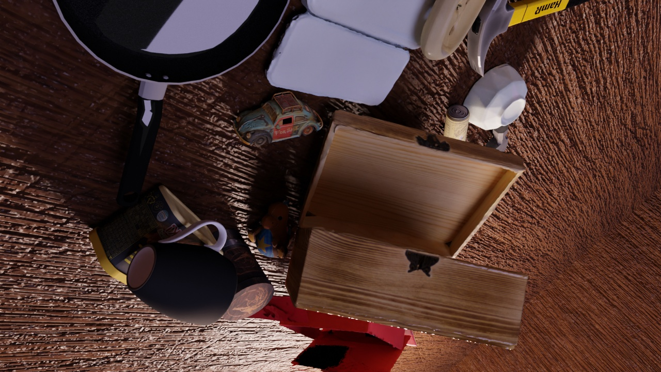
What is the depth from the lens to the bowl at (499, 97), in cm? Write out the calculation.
Edge pixels: (469, 122), (520, 75)
True size parallel to the image plane ~ 11.9 cm
Size in pixels = sqrt((520 - 469)**2 + (122 - 75)**2) = 69 px
Focal length ~ 470 px
Distance from the camera = focal length * true size / size in pixels = 470 * 11.9 / 69 = 81.1 cm
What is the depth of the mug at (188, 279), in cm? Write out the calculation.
Edge pixels: (126, 273), (236, 273)
True size parallel to the image plane ~ 12.5 cm
Size in pixels = 236 - 126 = 110 px
Distance from the camera = focal length * true size / size in pixels = 470 * 12.5 / 110 = 53.4 cm
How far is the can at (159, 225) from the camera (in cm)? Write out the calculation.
Edge pixels: (99, 262), (199, 217)
True size parallel to the image plane ~ 13.8 cm
Size in pixels = sqrt((199 - 99)**2 + (262 - 217)**2) = 110 px
Distance from the camera = focal length * true size / size in pixels = 470 * 13.8 / 110 = 59.0 cm
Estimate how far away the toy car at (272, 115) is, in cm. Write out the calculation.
Edge pixels: (236, 133), (318, 114)
True size parallel to the image plane ~ 10.1 cm
Size in pixels = sqrt((318 - 236)**2 + (133 - 114)**2) = 84 px
Distance from the camera = focal length * true size / size in pixels = 470 * 10.1 / 84 = 56.5 cm
